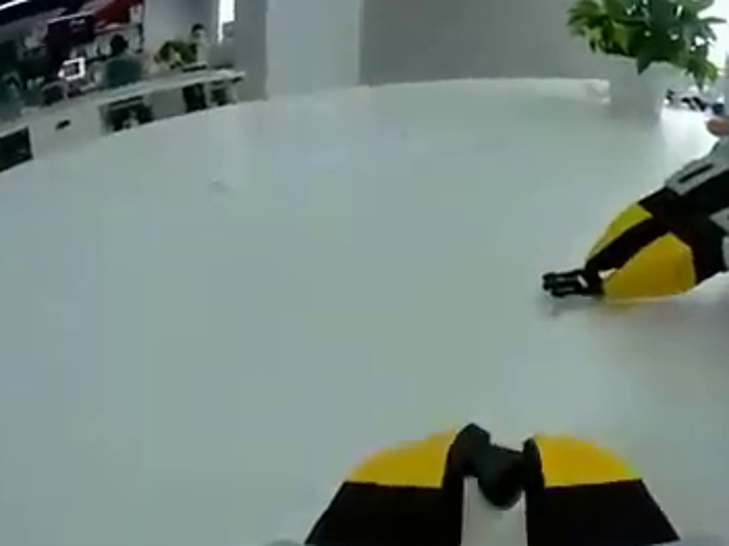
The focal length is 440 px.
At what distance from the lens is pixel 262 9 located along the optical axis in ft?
7.621

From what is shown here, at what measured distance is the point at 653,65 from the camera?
69.9 cm

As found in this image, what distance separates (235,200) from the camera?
38.6cm

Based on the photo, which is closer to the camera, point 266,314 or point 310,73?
point 266,314

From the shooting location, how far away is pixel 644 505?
0.063 m

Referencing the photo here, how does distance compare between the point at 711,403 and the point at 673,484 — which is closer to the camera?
the point at 673,484

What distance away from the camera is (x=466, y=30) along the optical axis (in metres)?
2.641

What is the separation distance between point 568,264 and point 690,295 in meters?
0.082

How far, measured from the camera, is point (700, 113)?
2.952 ft

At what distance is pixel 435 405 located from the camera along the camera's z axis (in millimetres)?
171

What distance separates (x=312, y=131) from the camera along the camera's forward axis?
0.618 metres

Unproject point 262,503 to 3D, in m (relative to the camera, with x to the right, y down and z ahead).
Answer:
(-0.040, 0.079, 0.137)

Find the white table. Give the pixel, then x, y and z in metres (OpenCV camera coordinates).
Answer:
[212, 316], at (-0.085, 0.025, 0.235)

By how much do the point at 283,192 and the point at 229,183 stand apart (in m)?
0.076

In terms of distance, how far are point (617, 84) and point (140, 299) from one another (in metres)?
0.973

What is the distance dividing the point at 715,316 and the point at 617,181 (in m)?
0.242

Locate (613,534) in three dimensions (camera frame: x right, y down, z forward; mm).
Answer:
(40, 48, 59)

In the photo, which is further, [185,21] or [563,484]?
[185,21]
